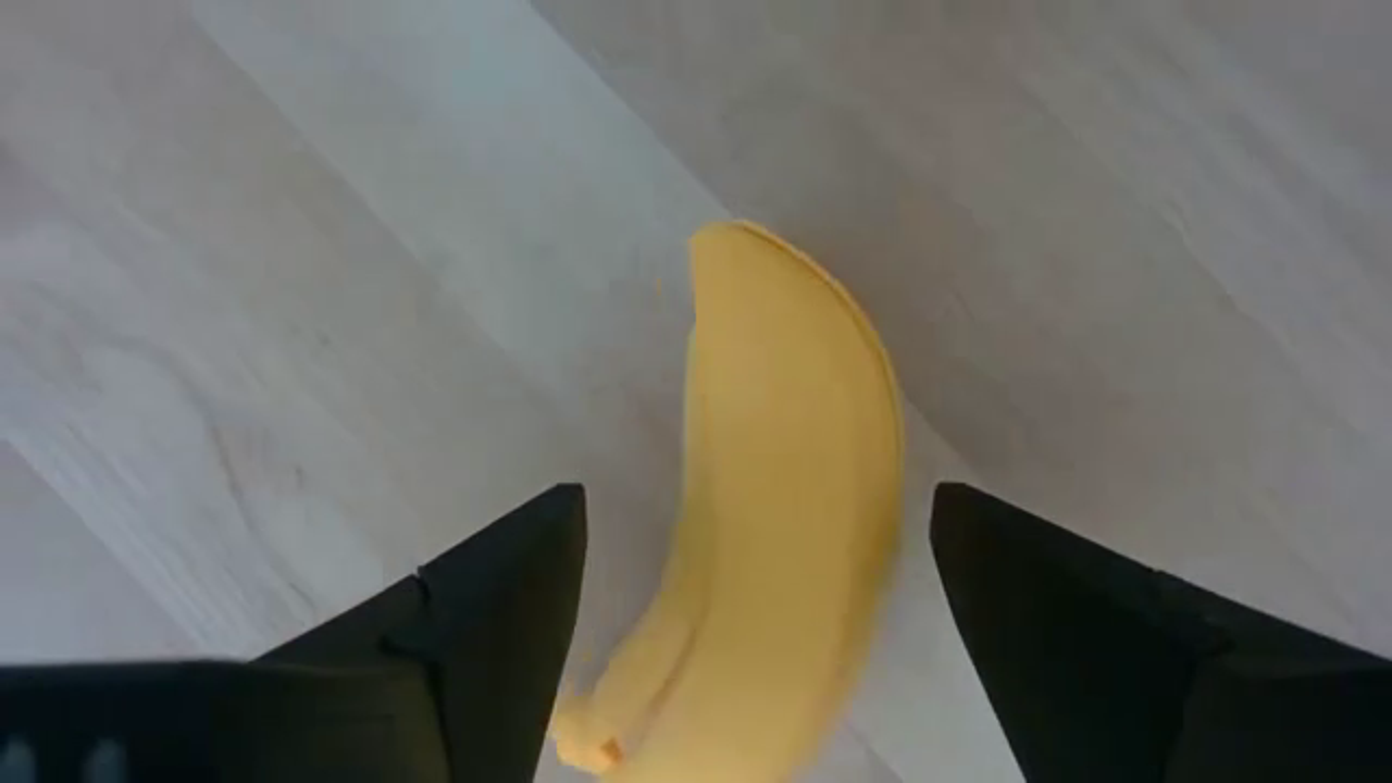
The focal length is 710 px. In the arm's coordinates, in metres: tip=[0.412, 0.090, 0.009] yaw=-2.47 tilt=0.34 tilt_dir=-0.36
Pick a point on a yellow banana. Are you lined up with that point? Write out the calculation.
Yellow banana: pixel (786, 501)
Going straight down, the gripper lands at: (766, 521)
Error right in the picture ≈ 0.003 m
Error up in the picture ≈ 0.004 m
Picture right, in the arm's axes = (cos(yaw), sin(yaw)) = (cos(-2.47), sin(-2.47)) = (-0.783, -0.622)
Picture up, in the arm's axes = (-sin(yaw), cos(yaw)) = (0.622, -0.783)
Move = error right × picture right + error up × picture up = 0.003 × (-0.783, -0.622) + 0.004 × (0.622, -0.783) = (0.000, -0.005) m
Goal = tip + move = (0.412, 0.090) + (0.000, -0.005) = (0.412, 0.085) m
Length of the move = √(0.000² + (-0.005)²) = 0.005 m
Lined up (within 0.02 m)? 0.005 < 0.02, so yes
